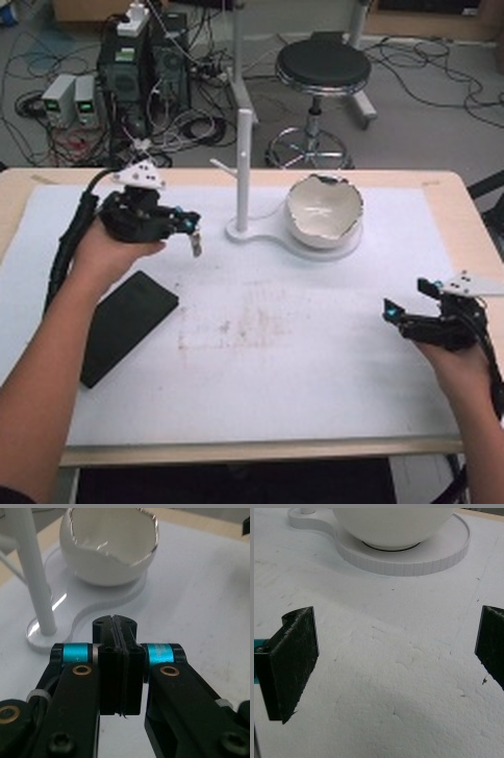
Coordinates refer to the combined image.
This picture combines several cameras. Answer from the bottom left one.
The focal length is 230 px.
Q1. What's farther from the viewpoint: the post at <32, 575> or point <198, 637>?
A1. point <198, 637>

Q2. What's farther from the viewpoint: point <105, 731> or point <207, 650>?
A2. point <207, 650>

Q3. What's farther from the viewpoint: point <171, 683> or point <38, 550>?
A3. point <38, 550>

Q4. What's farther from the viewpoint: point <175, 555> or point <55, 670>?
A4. point <175, 555>

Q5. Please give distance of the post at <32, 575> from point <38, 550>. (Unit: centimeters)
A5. 2.4

